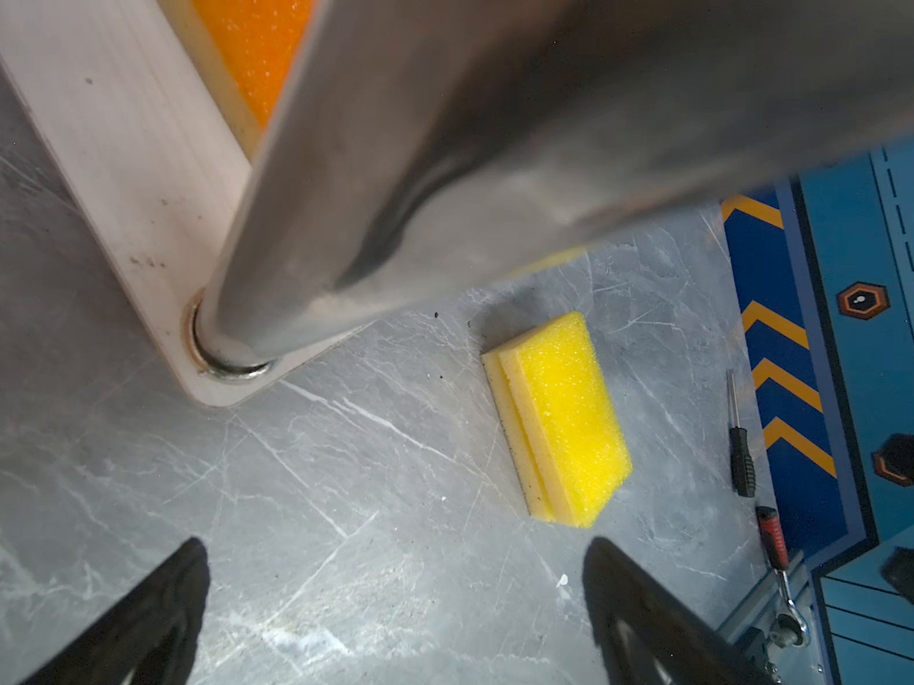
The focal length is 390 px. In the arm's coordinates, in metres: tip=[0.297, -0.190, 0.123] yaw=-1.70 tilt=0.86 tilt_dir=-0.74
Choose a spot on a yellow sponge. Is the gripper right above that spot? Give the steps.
Yellow sponge: at (552, 398)
Where the gripper would land: (271, 495)
Error right in the picture ≈ 0.161 m
Error up in the picture ≈ 0.045 m
Picture right, in the arm's axes = (cos(yaw), sin(yaw)) = (cos(-1.70), sin(-1.70)) = (-0.129, -0.992)
Picture up, in the arm's axes = (-sin(yaw), cos(yaw)) = (0.992, -0.129)
Move = error right × picture right + error up × picture up = 0.161 × (-0.129, -0.992) + 0.045 × (0.992, -0.129) = (0.024, -0.166) m
New position = tip + move = (0.297, -0.190) + (0.024, -0.166) = (0.321, -0.356) m
Distance to move = √(0.024² + (-0.166)²) = 0.168 m
Lined up (within 0.02 m)? 0.168 ≥ 0.02, so no
